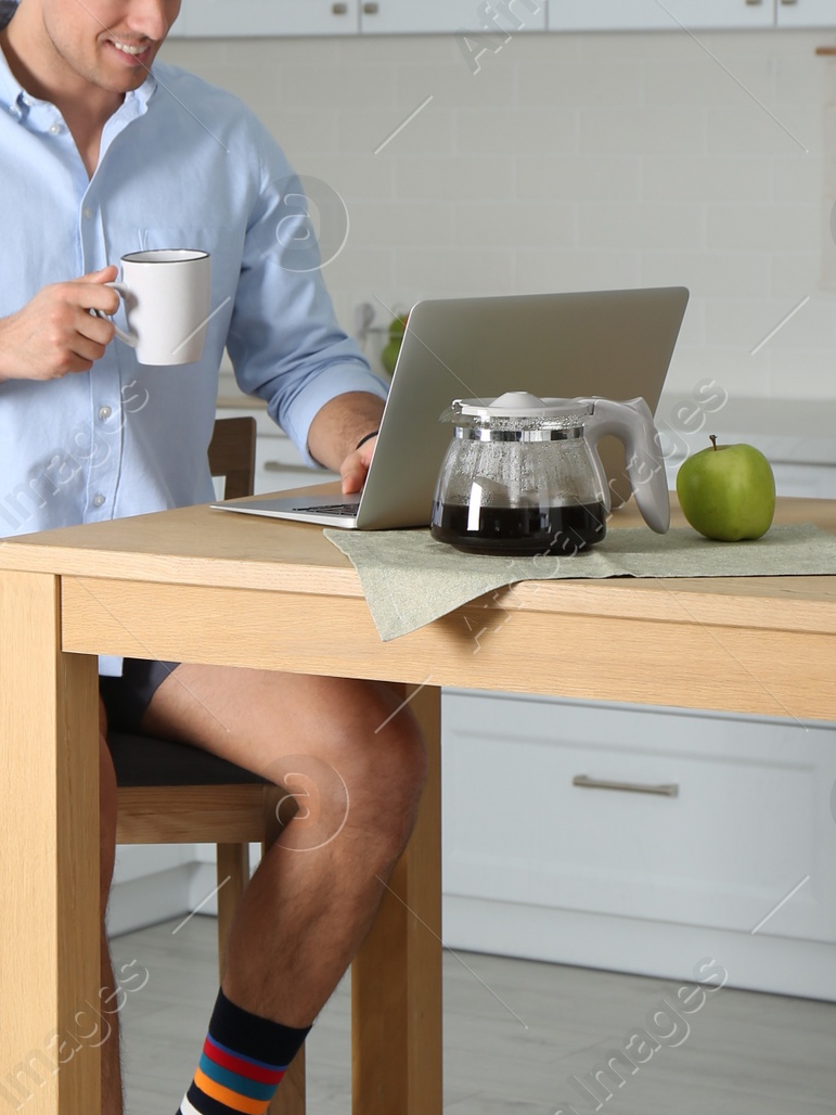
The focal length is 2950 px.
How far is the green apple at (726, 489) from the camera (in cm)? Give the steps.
Opposite edges: (712, 437), (712, 539)
True span ≈ 7.8 cm
Span in the image = 539 - 437 = 102 px
Depth = focal length * true span / span in the image = 2950 * 7.8 / 102 = 225.6 cm
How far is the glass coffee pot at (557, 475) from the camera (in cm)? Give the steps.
Opposite edges: (435, 485), (667, 485)
True span ≈ 17.1 cm
Span in the image = 667 - 435 = 232 px
Depth = focal length * true span / span in the image = 2950 * 17.1 / 232 = 217.4 cm
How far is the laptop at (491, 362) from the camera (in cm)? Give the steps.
Opposite edges: (362, 527), (686, 292)
True span ≈ 31.3 cm
Span in the image = sqrt((686 - 362)^2 + (527 - 292)^2) = 400 px
Depth = focal length * true span / span in the image = 2950 * 31.3 / 400 = 230.8 cm
